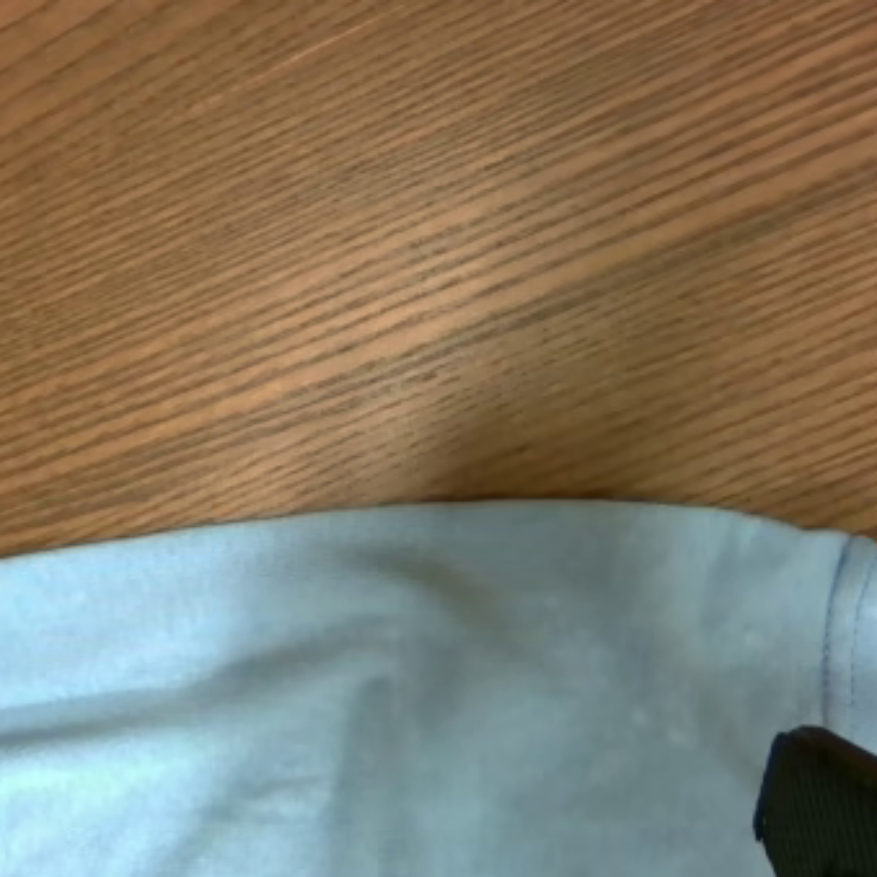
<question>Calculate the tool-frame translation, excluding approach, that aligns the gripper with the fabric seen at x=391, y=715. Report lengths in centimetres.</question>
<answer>To line the gripper up with the fabric seen at x=391, y=715 in its own frame, it should move 0.5 cm right and 8.5 cm down.</answer>
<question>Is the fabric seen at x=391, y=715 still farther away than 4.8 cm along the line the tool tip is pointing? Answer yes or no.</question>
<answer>Yes</answer>
